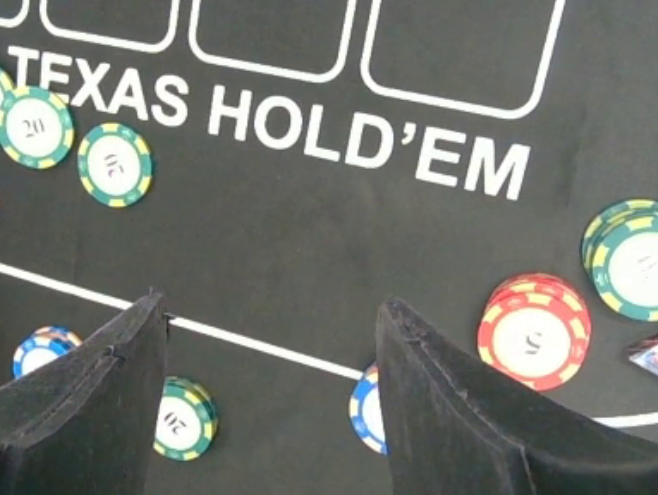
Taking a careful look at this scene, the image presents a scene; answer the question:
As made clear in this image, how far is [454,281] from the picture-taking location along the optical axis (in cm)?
29.1

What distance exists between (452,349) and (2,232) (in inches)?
11.75

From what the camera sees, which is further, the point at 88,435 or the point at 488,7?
the point at 488,7

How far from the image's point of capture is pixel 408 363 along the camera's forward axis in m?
0.115

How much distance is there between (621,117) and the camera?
0.261 meters

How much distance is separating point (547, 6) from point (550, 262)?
0.328 feet

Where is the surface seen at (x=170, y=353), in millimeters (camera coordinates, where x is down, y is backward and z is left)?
(52, -332, 79)

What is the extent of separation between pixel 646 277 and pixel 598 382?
5.2cm

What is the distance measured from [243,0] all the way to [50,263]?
6.53 inches

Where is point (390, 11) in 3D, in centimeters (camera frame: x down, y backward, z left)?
(-9.5, -27.1, -2.5)

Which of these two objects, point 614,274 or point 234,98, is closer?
point 614,274

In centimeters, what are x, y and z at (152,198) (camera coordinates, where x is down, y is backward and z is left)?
(-2.3, -31.6, 8.5)

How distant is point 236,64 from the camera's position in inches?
11.45

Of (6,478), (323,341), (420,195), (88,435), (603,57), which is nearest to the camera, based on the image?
(6,478)

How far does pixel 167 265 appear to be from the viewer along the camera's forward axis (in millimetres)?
322

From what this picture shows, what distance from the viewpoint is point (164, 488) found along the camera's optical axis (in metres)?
0.353

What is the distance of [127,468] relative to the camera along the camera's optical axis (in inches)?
4.40

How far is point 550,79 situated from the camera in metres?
0.264

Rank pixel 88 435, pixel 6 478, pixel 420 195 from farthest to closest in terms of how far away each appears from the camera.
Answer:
1. pixel 420 195
2. pixel 88 435
3. pixel 6 478

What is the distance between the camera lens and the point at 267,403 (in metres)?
0.326

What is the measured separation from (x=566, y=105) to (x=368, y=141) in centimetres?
7.8

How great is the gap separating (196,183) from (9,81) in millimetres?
106
